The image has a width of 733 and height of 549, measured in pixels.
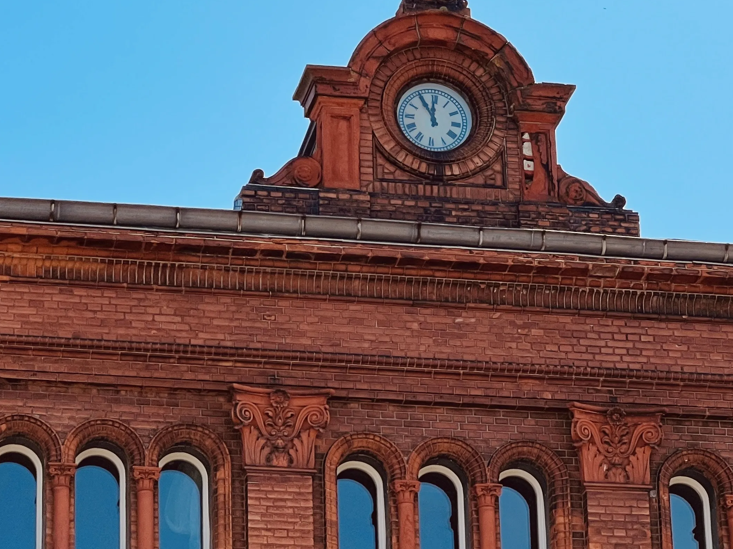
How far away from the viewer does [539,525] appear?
2390 centimetres

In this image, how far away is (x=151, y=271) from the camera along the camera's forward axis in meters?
23.5

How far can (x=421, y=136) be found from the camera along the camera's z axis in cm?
2550

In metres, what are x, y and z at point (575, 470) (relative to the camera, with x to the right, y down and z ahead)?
(2.19, 2.06, 23.88)

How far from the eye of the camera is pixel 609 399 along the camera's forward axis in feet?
79.1

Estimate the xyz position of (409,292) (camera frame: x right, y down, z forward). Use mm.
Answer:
(450, 185, 24059)

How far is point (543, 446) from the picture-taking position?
23.9 metres

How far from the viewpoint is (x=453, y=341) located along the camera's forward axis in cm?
2400

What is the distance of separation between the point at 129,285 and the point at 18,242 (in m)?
1.21

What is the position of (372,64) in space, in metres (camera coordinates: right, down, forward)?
(0.06, -2.33, 25.35)

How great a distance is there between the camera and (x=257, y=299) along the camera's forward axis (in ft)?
77.9

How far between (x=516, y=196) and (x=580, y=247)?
1.36 m

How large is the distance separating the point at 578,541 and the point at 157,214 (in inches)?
217

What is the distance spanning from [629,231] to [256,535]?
5.68 meters

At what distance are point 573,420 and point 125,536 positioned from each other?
483 centimetres

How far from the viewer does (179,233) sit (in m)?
23.5

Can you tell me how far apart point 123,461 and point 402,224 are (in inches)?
150

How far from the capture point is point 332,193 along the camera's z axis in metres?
24.9
